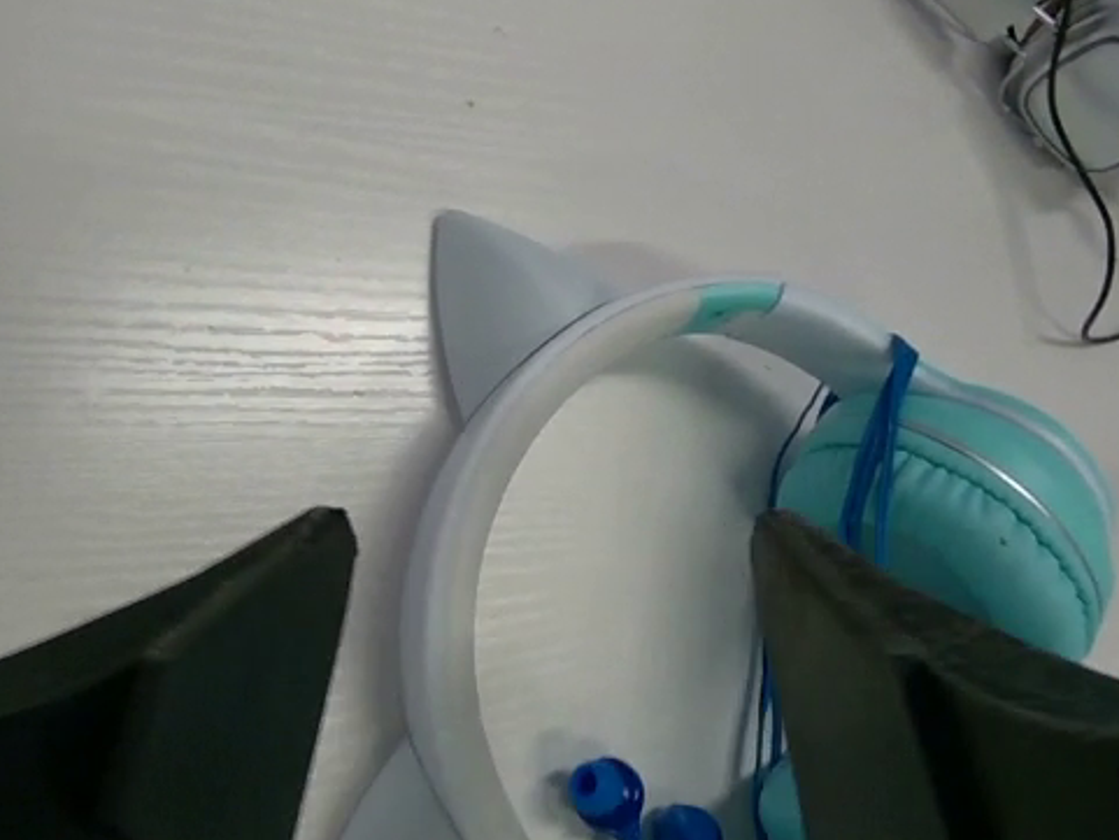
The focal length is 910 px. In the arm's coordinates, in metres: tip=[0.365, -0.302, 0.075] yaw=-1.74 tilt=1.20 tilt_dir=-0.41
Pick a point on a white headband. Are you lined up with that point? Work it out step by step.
White headband: at (443, 627)
Spot straight below the gripper: (411, 560)
Error right in the image ≈ 0.007 m
Error up in the image ≈ -0.014 m
Image right, in the arm's axes = (cos(yaw), sin(yaw)) = (cos(-1.74), sin(-1.74)) = (-0.168, -0.986)
Image up, in the arm's axes = (-sin(yaw), cos(yaw)) = (0.986, -0.168)
Move = error right * image right + error up * image up = 0.007 * (-0.168, -0.986) + (-0.014) * (0.986, -0.168) = (-0.015, -0.005) m
New position = tip + move = (0.365, -0.302) + (-0.015, -0.005) = (0.350, -0.307) m
Distance to move = sqrt((-0.015)^2 + (-0.005)^2) = 0.016 m
Lined up (within 0.02 m)? 0.016 < 0.02, so yes
